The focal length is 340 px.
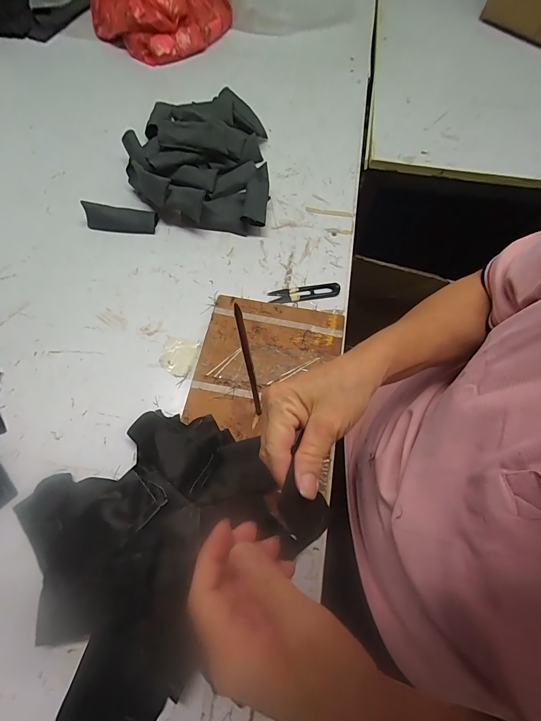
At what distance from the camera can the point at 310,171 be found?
1.957 feet

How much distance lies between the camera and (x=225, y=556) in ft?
0.648

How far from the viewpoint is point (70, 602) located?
1.033 feet

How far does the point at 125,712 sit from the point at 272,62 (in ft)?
3.519

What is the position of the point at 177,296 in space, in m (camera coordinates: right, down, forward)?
(-0.135, -0.092, 0.484)

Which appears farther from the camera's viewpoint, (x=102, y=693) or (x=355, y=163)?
(x=355, y=163)

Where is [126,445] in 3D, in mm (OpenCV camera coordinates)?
(-169, 99, 394)

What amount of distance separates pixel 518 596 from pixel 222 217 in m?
0.535

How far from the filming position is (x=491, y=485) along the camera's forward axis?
0.757ft

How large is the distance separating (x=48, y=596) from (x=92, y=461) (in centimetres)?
12.7

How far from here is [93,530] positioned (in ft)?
1.085

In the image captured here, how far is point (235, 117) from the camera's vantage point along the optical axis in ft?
1.939

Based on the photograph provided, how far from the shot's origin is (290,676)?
0.156m

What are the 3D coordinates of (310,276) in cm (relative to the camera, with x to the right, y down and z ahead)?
(5.8, -12.5, 50.0)

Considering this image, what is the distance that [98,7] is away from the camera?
733 mm

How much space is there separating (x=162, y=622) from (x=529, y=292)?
417 millimetres

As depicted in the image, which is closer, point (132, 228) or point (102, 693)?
point (102, 693)

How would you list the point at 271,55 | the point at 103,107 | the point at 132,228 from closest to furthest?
the point at 132,228 → the point at 103,107 → the point at 271,55

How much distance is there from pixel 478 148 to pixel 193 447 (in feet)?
2.331

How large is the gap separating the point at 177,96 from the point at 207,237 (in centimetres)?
32.9

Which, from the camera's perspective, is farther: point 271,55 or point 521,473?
point 271,55

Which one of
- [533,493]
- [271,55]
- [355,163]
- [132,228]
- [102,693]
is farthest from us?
[271,55]

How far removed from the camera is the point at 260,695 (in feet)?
0.515
